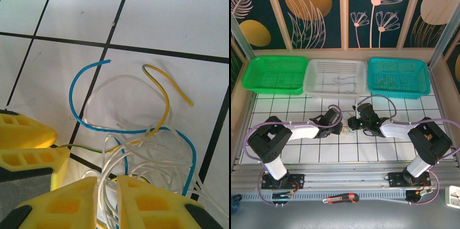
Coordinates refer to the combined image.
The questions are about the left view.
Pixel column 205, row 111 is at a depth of 125 mm.
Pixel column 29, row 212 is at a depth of 59 mm.
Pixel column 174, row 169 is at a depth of 124 mm.
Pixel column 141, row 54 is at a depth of 151 mm.
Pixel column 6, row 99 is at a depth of 207 mm.
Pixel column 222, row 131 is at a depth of 119 mm.
